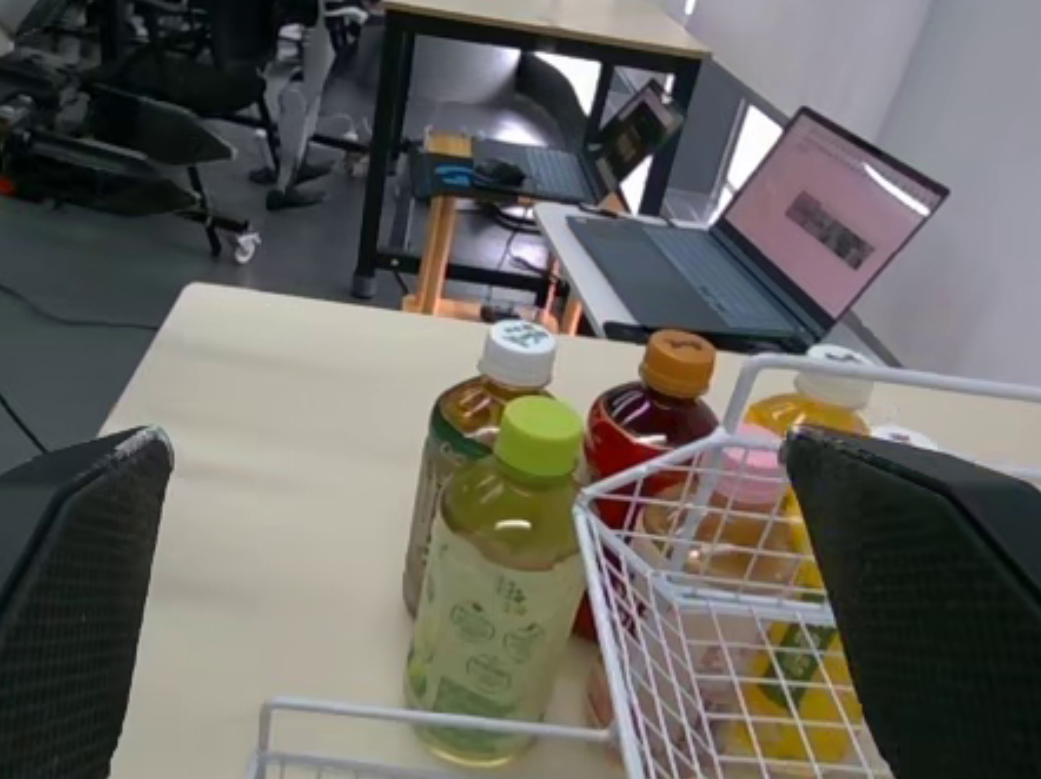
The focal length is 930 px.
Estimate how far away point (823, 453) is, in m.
0.098
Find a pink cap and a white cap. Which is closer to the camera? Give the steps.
Pink cap: at (752, 481), depth ≈ 32.5 cm
White cap: at (516, 347), depth ≈ 37.5 cm
Comparison: 32.5 < 37.5
Closer to the camera: pink cap
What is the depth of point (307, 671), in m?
0.415
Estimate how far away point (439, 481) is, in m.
0.402
